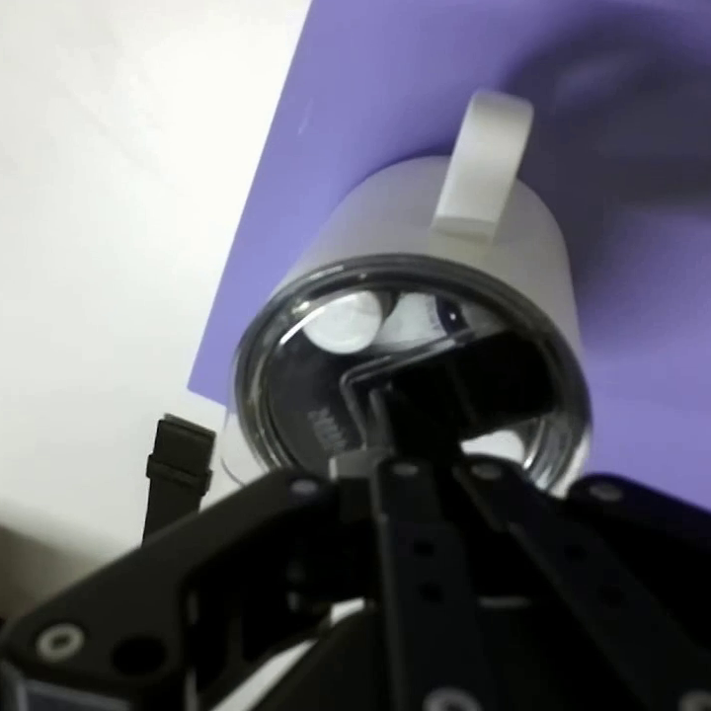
To fit around the handle, the fingers should spread 1.5 cm.
The object referred to as the handle is roughly 3.4 cm long.
The range from the camera to the handle is 16.0 cm.
